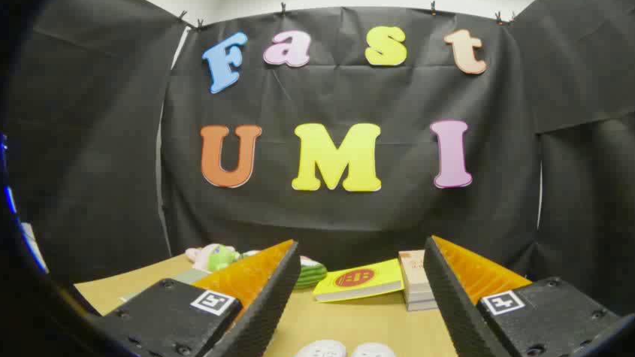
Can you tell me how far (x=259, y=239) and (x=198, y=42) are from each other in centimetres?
169.9

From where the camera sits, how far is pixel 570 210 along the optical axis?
21.50 inches

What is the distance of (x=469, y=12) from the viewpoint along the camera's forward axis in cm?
95.0

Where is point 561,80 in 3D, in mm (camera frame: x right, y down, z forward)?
(977, -434, 545)

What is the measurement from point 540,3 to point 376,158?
131.6cm

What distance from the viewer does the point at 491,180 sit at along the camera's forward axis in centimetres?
82.4

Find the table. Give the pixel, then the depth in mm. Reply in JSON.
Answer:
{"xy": [396, 330], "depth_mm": 501}

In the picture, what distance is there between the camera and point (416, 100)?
960 millimetres

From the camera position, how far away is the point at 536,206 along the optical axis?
735mm

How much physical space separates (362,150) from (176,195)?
108.1 cm

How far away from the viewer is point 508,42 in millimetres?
815

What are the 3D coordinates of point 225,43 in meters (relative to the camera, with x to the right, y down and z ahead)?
(-0.704, -1.041, 1.406)

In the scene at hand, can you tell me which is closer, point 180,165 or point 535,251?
point 535,251

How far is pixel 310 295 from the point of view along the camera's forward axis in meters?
0.73

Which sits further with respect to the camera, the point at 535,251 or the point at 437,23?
the point at 437,23

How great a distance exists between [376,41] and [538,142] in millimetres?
987

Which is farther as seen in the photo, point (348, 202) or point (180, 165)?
point (180, 165)

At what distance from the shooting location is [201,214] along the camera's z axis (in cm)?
119.7
